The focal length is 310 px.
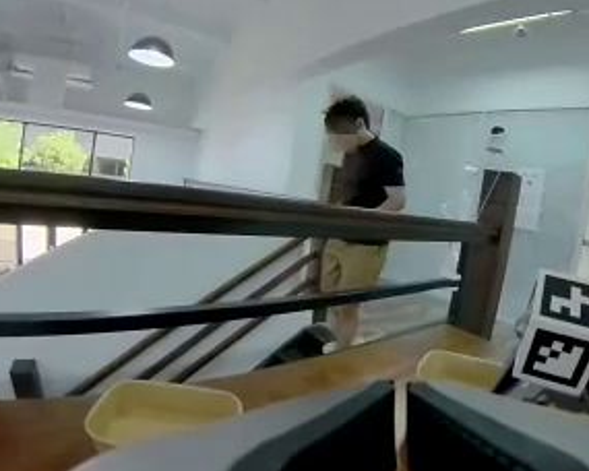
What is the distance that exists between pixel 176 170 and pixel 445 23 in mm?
5155

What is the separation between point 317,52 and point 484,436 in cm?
281.1

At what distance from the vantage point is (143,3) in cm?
348.8

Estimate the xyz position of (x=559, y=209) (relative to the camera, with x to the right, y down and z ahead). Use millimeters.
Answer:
(2378, -235, 2155)

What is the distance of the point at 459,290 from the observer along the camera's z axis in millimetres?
1058

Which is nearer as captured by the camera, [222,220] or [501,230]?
[222,220]

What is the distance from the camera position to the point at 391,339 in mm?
671

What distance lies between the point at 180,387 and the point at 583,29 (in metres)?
3.782

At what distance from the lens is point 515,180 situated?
109.2 centimetres

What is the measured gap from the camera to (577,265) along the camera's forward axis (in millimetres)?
2015

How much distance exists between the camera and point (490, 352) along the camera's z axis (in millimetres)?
593

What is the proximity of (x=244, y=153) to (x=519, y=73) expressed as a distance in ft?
10.844

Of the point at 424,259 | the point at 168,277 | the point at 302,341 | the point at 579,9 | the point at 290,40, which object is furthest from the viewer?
the point at 424,259

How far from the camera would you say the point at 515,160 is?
8.240 feet

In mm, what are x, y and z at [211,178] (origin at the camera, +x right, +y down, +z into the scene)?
(-1307, -872, 5024)

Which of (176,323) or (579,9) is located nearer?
(176,323)

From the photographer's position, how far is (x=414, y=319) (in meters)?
2.762

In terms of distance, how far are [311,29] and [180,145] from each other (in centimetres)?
383.5

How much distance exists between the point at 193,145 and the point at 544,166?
5.565 metres

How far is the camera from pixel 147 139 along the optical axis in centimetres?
545.9

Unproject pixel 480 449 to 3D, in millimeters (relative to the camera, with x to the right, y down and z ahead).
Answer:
(39, 51, 55)

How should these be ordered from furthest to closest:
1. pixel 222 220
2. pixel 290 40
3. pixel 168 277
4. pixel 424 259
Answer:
pixel 424 259 → pixel 290 40 → pixel 168 277 → pixel 222 220

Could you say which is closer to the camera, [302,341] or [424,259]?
[302,341]
